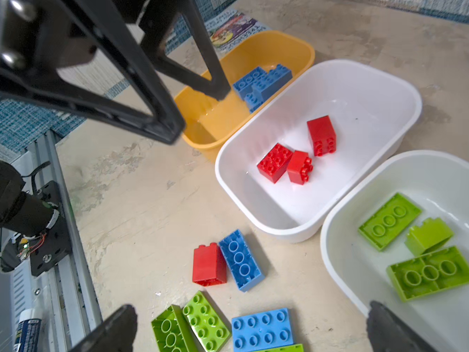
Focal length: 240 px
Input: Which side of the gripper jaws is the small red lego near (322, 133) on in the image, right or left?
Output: right
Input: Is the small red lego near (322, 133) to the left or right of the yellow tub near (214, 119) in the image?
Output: right
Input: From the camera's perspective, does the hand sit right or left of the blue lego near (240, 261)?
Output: right
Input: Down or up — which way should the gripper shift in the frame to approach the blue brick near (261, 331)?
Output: down
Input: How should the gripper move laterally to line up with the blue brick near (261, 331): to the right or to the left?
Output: right
